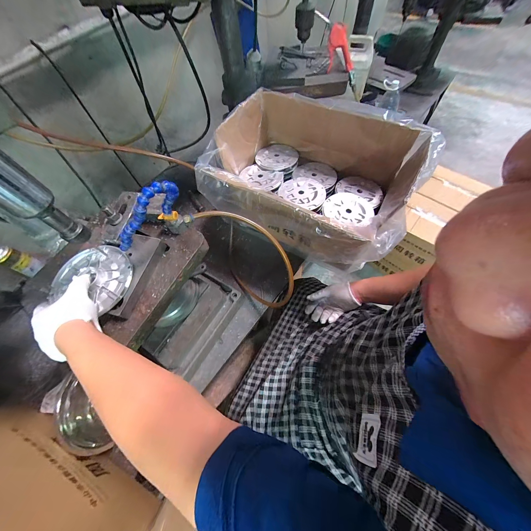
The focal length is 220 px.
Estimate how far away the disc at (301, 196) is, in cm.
66.1
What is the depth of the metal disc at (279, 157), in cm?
73.4
